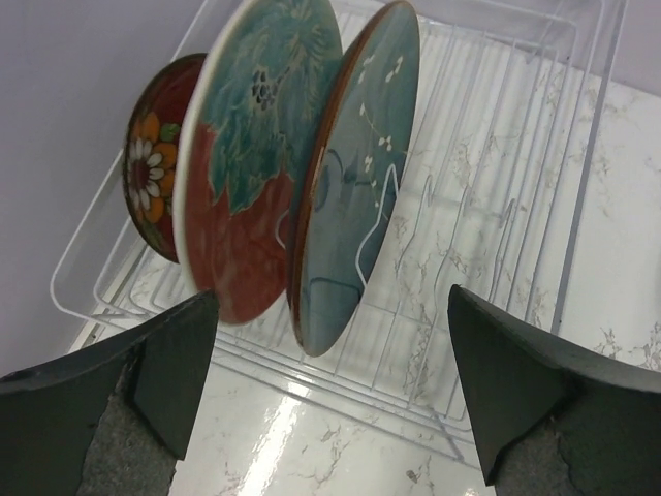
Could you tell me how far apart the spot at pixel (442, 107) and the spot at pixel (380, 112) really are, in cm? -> 17.4 cm
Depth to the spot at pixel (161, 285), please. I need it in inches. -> 14.7 in
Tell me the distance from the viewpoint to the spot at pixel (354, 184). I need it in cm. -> 24.3 cm
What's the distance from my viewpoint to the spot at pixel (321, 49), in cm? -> 28.4 cm
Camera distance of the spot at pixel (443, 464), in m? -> 0.317 m
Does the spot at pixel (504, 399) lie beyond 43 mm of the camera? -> yep
